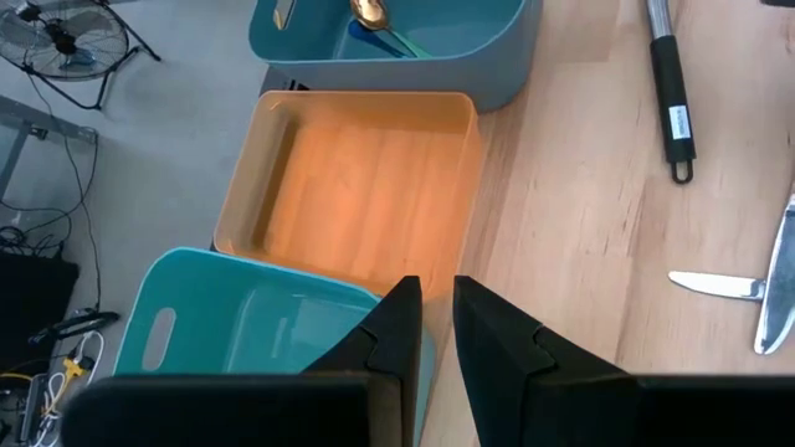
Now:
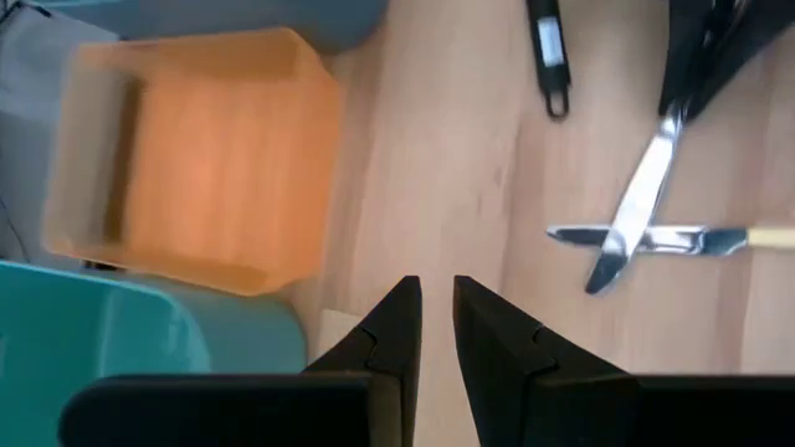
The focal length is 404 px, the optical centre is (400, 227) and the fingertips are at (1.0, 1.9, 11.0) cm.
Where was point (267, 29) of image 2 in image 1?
[443, 92]
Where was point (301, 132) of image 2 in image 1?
[460, 174]
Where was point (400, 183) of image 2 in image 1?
[532, 223]
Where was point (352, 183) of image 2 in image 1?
[486, 220]
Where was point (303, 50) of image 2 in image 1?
[471, 111]
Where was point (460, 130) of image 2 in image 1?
[589, 185]
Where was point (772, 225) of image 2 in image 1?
out of view
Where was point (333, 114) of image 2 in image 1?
[478, 162]
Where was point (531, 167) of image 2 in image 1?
[655, 221]
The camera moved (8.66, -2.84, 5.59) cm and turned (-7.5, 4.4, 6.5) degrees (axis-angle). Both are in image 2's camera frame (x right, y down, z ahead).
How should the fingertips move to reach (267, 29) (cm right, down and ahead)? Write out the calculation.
Match in image 1: (443, 92)
Lens distortion: small
With the camera's turn undone = (443, 92) rotated by (7.5, -4.4, -6.5) degrees = (394, 28)
Disparity in x = 394 − 267 = 127 px
Pixels from centre = 394 − 400 = -6 px
Depth = (focal length × move right − pixels from centre × move ahead) / disparity = (404 × 8.66 − (-6) × 5.59) / 127 = (3498.64 − (-33.54)) / 127 = 3532.18 / 127 = 27.8 cm
Right of the camera ≈ -9.3 cm
Down from the camera ≈ -13.8 cm
From the fingertips = (right, down, depth) − fingertips = (-9.3, -13.8, 27.8) − (1.0, 1.9, 11.0) = (-10.3, -15.7, 16.8) cm
If I closed now, would that point be between the fingertips? no
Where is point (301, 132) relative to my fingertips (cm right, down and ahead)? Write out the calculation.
Match in image 1: (460, 174)
Lens distortion: small
With the camera's turn undone = (460, 174) rotated by (7.5, -4.4, -6.5) degrees = (420, 115)
Disparity in x = 420 − 301 = 119 px
Pixels from centre = 420 − 400 = 20 px
Depth = (focal length × move right − pixels from centre × move ahead) / disparity = (404 × 8.66 − 20 × 5.59) / 119 = (3498.64 − 111.8) / 119 = 3386.84 / 119 = 28.5 cm
Right of the camera ≈ -7.1 cm
Down from the camera ≈ -6.8 cm
From the fingertips = (right, down, depth) − fingertips = (-7.1, -6.8, 28.5) − (1.0, 1.9, 11.0) = (-8.1, -8.7, 17.5) cm
If I closed now, would that point be between the fingertips? no
